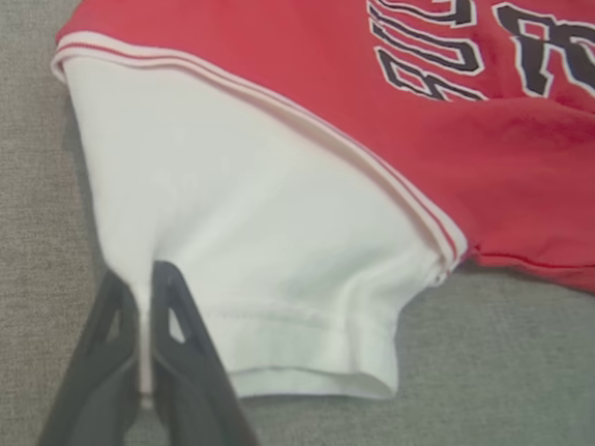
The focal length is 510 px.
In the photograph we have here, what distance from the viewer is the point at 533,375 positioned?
0.21 metres

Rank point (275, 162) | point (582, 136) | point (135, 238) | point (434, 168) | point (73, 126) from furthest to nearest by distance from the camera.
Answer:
point (582, 136) > point (434, 168) > point (73, 126) > point (275, 162) > point (135, 238)

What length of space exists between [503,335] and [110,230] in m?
0.15

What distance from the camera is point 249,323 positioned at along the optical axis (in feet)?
0.46

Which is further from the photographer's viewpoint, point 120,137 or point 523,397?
point 523,397

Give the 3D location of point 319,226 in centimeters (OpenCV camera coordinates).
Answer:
(0.6, 0.1, 15.9)

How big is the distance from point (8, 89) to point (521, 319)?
0.708ft

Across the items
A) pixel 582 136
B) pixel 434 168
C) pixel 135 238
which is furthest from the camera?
pixel 582 136

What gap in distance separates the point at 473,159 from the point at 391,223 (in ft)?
0.24

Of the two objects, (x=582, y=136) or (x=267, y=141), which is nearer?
(x=267, y=141)

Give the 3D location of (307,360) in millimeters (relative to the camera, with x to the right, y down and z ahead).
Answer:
(2, 39, 153)

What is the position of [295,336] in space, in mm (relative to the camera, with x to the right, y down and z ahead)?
(-1, 32, 151)

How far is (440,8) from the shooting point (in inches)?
11.13

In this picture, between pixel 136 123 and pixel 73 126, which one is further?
pixel 73 126

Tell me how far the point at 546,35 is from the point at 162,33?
0.20 metres

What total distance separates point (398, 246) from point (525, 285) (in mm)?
77

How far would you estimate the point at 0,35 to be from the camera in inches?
7.75

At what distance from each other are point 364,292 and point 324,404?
0.04 meters

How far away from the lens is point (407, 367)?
0.19 meters

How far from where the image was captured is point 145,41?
0.575ft

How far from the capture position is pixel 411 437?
0.605 ft

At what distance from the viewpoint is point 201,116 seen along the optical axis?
16.1cm

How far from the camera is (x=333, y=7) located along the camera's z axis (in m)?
0.26
